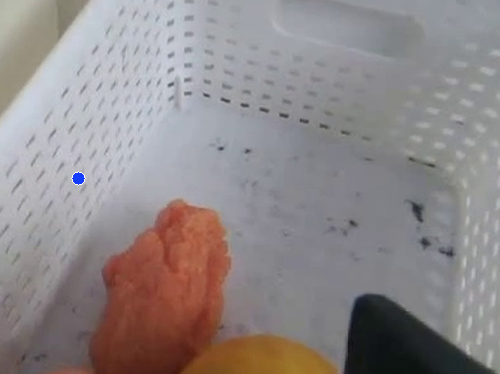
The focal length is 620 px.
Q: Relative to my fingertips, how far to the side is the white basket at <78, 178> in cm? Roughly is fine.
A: Left: 3 cm.
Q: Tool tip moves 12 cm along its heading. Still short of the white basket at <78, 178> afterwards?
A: No.
